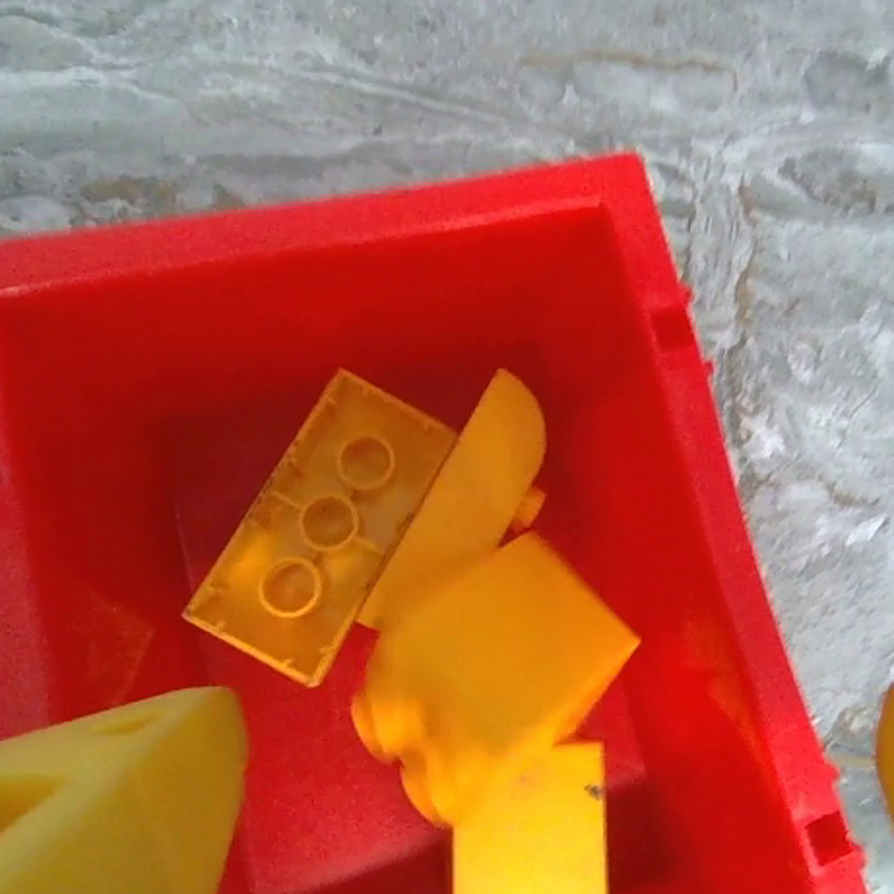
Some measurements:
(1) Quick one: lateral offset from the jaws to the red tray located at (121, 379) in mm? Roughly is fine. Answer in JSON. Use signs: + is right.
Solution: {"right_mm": -85}
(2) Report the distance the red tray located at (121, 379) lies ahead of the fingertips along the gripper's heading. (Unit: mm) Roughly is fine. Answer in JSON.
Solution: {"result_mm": 69}
